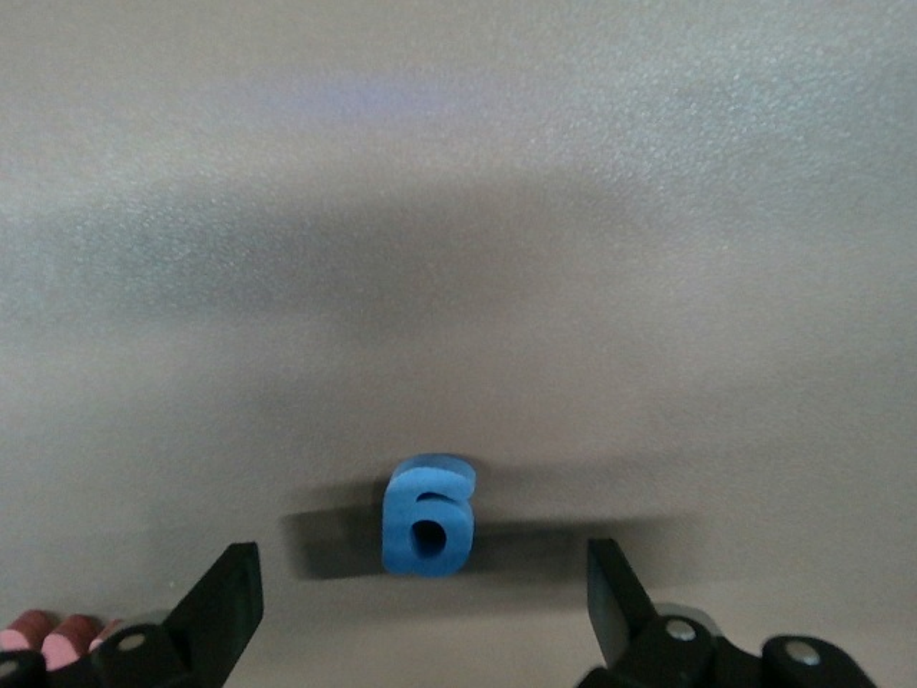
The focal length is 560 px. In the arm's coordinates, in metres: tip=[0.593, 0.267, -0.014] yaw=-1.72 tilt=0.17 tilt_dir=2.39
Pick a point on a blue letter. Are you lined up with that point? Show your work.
Blue letter: pixel (427, 518)
Spot straight below the gripper: (425, 548)
Gap right in the image ≈ 0.004 m
Gap up in the image ≈ 0.021 m
Image right, in the arm's axes = (cos(yaw), sin(yaw)) = (cos(-1.72), sin(-1.72)) = (-0.149, -0.989)
Image up, in the arm's axes = (-sin(yaw), cos(yaw)) = (0.989, -0.149)
Move = gap right * image right + gap up * image up = 0.004 * (-0.149, -0.989) + 0.021 * (0.989, -0.149) = (0.020, -0.007) m
New position = tip + move = (0.593, 0.267) + (0.020, -0.007) = (0.613, 0.260) m
Length of the move = sqrt(0.020^2 + (-0.007)^2) = 0.021 m
Lined up (within 0.02 m)? 0.021 >= 0.02, so no
